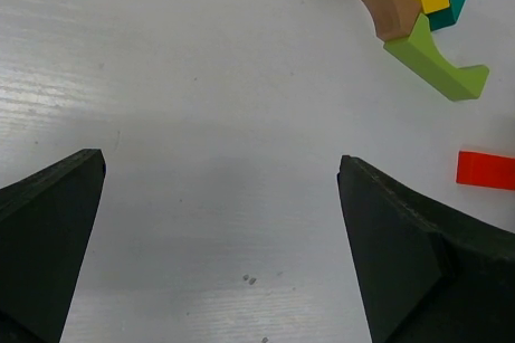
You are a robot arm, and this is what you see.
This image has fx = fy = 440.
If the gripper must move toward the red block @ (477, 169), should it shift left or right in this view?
right

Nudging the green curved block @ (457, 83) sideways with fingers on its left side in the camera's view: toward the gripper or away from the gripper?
away from the gripper

